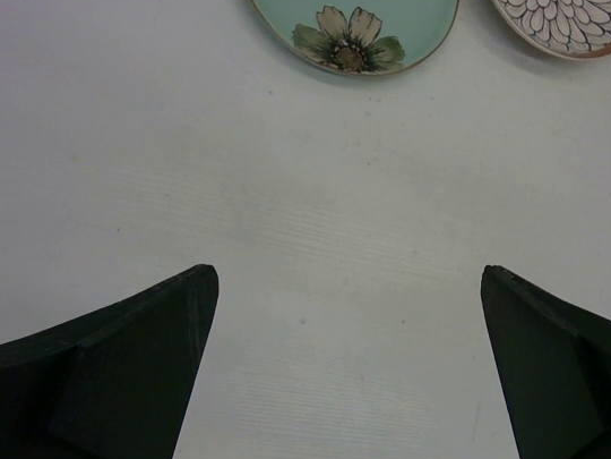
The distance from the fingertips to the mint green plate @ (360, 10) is 31cm.
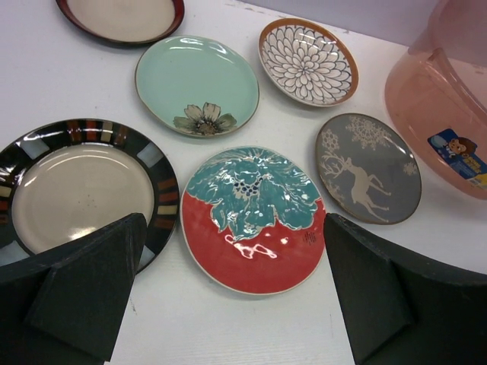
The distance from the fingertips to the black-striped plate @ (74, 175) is 32cm.
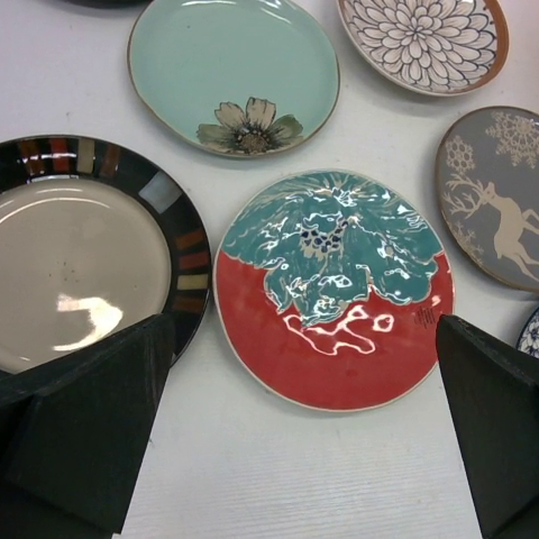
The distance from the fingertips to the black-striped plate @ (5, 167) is 31cm.
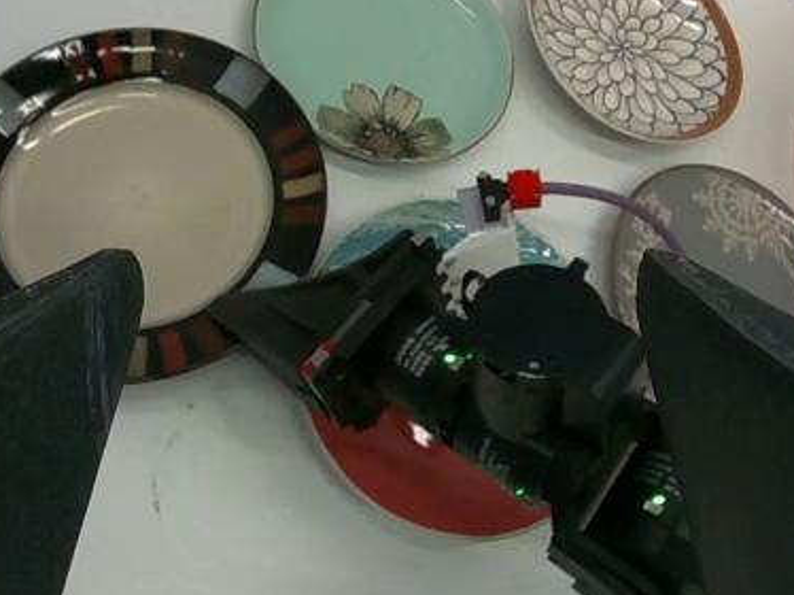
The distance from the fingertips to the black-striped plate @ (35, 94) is 42cm.
